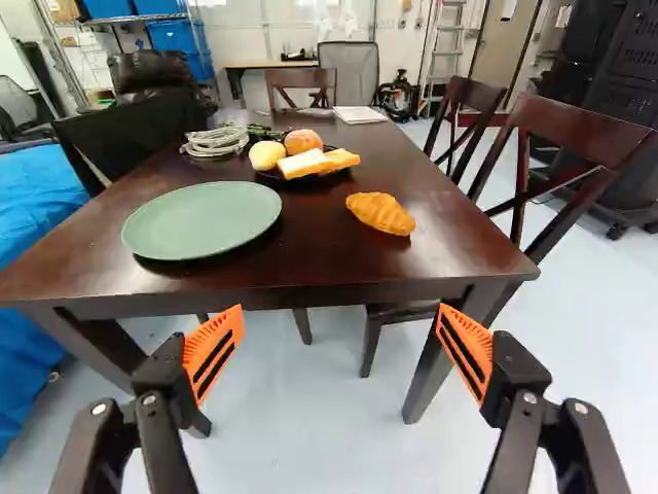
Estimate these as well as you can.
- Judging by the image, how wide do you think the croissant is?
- About 2.5 inches across.
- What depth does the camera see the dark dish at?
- Looks like 23.0 inches.
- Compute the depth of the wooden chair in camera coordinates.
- Estimated at 20.3 inches.
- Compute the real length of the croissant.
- I make the croissant about 5.2 inches.
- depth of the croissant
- The camera is 15.9 inches from the croissant.
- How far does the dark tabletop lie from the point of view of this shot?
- Close to 14.7 inches.
